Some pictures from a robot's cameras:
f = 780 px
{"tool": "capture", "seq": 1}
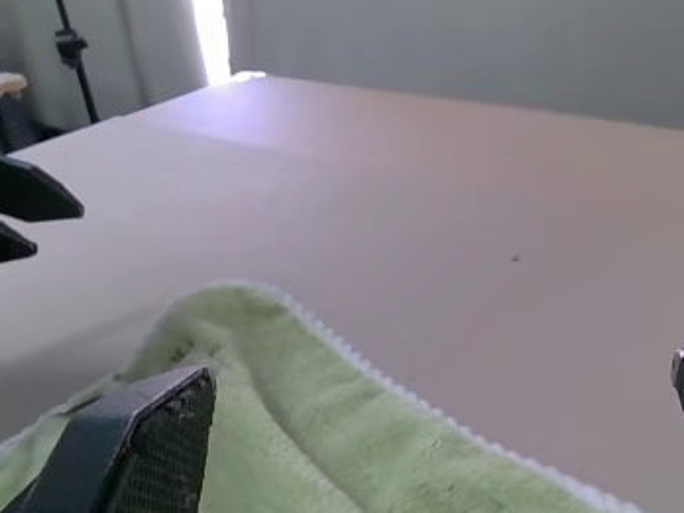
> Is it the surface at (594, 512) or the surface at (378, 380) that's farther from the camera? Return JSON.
{"result": "surface at (378, 380)"}
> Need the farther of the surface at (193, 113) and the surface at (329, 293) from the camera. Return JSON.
{"result": "surface at (193, 113)"}
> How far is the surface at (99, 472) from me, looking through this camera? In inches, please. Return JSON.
{"result_in": 2.7}
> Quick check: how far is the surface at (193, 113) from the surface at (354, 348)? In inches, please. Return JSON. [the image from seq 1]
{"result_in": 21.8}
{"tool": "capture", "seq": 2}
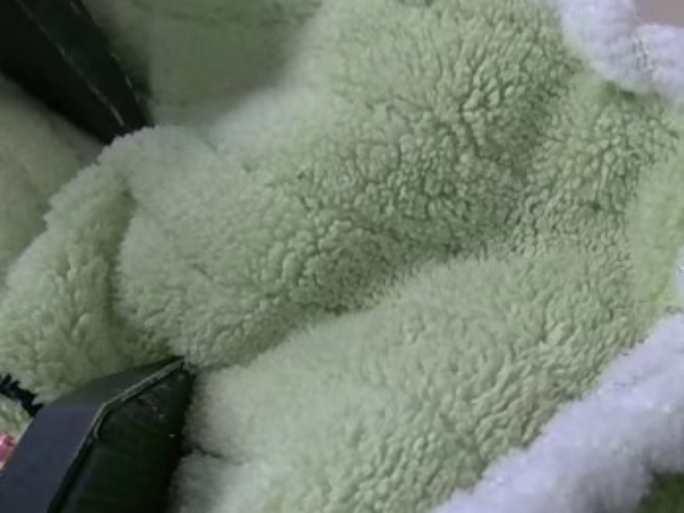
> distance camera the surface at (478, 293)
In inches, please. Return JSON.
{"result_in": 3.5}
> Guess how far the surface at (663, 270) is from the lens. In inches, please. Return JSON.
{"result_in": 3.3}
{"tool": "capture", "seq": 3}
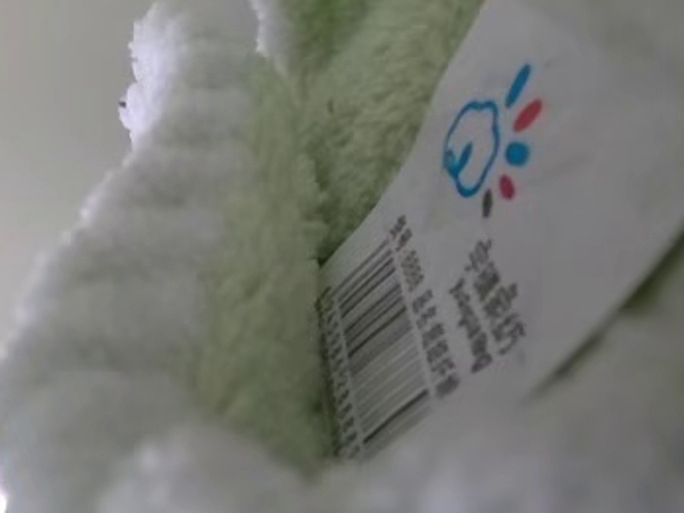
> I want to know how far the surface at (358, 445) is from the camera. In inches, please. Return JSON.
{"result_in": 3.9}
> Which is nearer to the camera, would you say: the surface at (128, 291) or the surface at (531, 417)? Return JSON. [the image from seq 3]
{"result": "surface at (531, 417)"}
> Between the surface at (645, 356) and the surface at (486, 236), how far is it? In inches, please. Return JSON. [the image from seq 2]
{"result_in": 1.0}
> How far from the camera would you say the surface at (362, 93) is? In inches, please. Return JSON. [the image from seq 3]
{"result_in": 5.1}
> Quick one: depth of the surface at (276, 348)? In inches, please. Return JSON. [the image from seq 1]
{"result_in": 16.0}
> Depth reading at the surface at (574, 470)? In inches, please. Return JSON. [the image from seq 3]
{"result_in": 2.9}
